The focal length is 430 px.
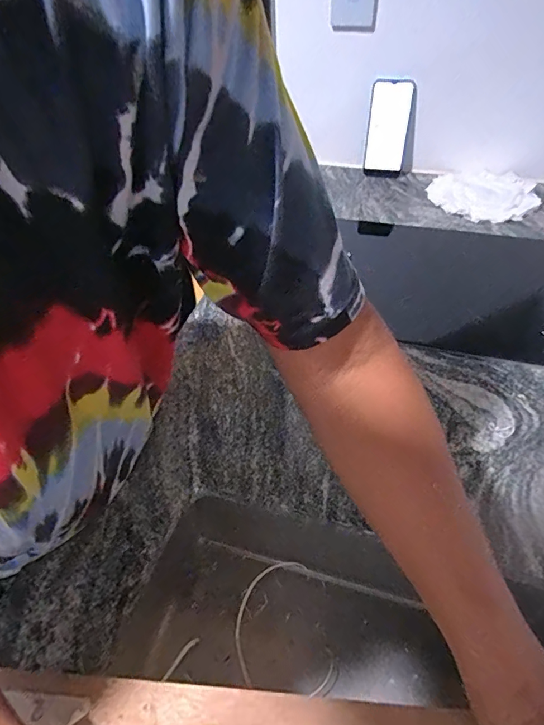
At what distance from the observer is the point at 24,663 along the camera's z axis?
309 mm

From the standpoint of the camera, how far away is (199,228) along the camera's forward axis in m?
0.225

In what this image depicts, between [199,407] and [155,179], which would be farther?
[199,407]

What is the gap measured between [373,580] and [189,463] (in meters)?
0.289

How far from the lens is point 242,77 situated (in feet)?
0.611

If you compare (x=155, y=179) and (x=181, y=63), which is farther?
(x=155, y=179)

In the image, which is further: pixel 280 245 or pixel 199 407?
pixel 199 407

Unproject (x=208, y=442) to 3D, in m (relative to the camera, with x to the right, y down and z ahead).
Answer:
(-0.065, 0.082, 0.438)

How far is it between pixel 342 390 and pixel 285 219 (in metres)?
0.113

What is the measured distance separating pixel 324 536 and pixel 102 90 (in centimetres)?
53.7

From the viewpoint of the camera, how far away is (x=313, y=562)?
1.798ft

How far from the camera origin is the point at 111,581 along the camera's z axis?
0.348m

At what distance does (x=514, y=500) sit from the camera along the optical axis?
384mm

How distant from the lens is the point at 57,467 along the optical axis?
0.288m

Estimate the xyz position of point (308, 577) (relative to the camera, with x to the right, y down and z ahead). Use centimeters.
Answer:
(4.6, 27.4, 54.5)

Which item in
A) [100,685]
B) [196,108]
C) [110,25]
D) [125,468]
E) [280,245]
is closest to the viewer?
[110,25]

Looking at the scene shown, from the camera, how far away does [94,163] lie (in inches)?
7.26

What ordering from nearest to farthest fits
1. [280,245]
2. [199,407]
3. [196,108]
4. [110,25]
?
[110,25], [196,108], [280,245], [199,407]

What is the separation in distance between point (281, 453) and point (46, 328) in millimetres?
258

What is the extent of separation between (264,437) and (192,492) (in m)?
0.089

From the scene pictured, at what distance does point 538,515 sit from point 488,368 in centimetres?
17.3

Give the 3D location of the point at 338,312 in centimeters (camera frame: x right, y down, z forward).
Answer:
(3.9, -2.9, 24.9)

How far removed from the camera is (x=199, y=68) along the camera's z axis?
0.580ft
